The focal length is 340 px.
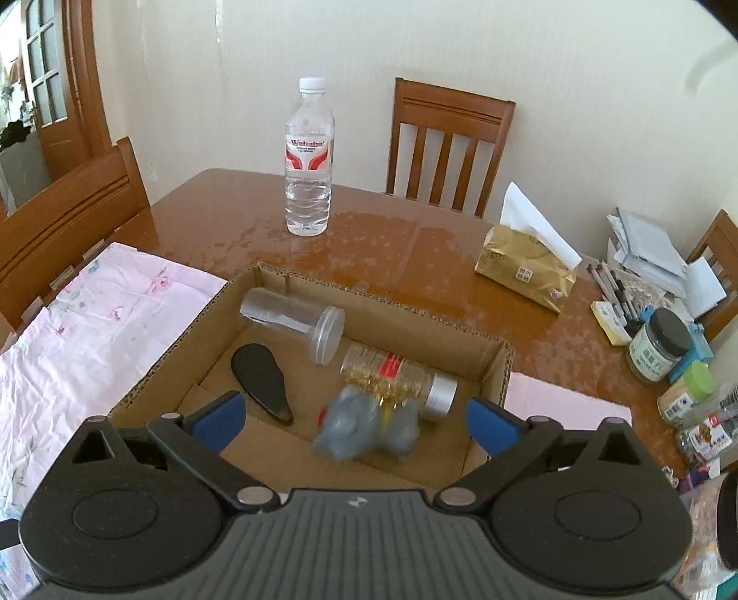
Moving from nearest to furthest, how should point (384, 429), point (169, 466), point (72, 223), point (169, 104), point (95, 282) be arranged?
point (169, 466) → point (384, 429) → point (95, 282) → point (72, 223) → point (169, 104)

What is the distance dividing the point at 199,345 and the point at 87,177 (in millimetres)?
466

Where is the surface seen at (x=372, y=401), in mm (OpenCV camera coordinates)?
(12, 63, 251)

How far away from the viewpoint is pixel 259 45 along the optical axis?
954mm

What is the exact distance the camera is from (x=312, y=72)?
99.6 centimetres

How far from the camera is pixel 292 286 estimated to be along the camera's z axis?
1.039ft

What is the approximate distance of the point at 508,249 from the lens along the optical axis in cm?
39.8

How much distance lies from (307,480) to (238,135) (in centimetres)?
144.3

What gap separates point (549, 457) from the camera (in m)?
0.074

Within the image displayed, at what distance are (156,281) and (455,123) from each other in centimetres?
95.8

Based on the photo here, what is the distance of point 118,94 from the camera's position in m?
1.219

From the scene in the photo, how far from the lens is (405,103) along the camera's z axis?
0.927m

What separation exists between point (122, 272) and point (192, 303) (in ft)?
0.496

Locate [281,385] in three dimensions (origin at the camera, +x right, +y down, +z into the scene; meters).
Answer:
(-0.064, 0.058, 0.282)

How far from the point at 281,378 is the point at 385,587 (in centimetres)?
26.0

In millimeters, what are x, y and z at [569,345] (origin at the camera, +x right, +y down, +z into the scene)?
(260, 35, 363)

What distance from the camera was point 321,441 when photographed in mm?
241

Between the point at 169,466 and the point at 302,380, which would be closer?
the point at 169,466

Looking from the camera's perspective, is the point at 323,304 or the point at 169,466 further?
the point at 323,304

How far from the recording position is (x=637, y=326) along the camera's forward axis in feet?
1.211

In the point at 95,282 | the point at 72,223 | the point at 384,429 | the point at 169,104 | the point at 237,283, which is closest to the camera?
the point at 384,429

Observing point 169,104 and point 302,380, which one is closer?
point 302,380

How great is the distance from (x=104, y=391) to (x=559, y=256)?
525mm
